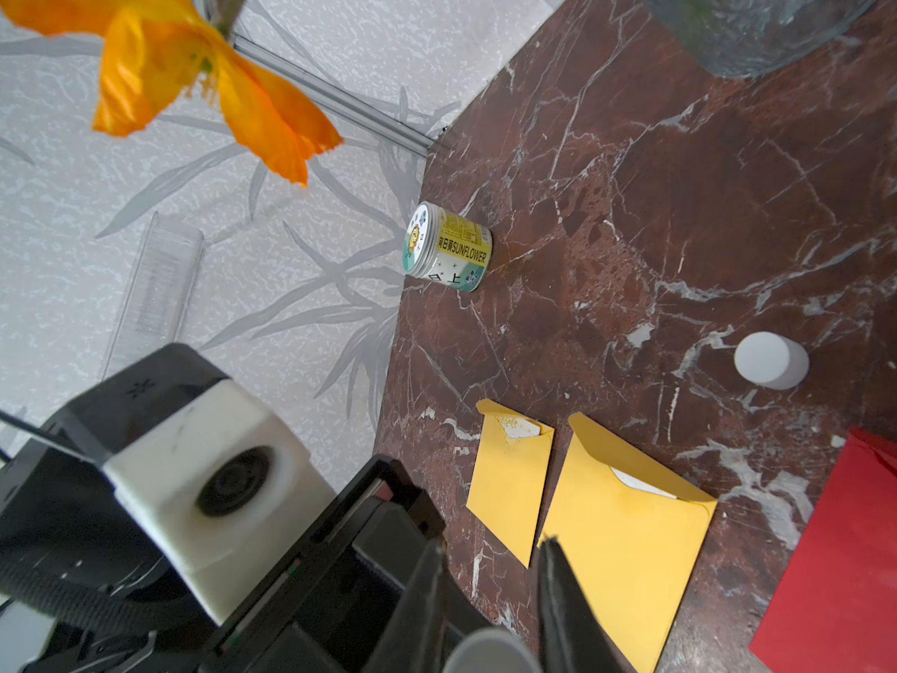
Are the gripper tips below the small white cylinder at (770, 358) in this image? Yes
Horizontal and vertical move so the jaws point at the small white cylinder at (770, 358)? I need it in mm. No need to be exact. Right: 131 mm, up: 1 mm
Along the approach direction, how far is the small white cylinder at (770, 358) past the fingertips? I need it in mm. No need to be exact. 94 mm
